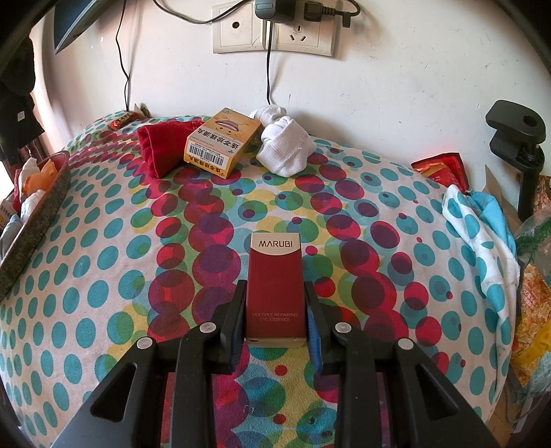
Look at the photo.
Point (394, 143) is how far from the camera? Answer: 22.7 cm.
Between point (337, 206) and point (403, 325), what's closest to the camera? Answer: Point (403, 325).
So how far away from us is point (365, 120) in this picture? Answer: 22.3 cm.
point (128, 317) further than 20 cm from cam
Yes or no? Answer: No.
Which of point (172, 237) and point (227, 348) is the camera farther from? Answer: Point (172, 237).
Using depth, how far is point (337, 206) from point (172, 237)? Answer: 14.2 cm.
